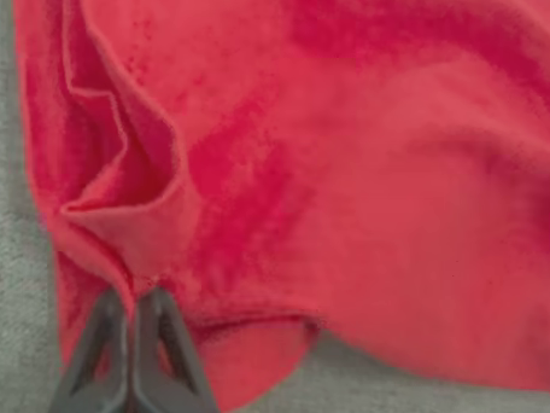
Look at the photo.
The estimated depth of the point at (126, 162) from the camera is 10.1 centimetres.
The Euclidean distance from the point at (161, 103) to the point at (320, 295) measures 4.6 centimetres.
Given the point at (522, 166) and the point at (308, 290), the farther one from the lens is the point at (522, 166).
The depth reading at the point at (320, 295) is 11.2 centimetres.
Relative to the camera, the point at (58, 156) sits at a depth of 9.9 centimetres.
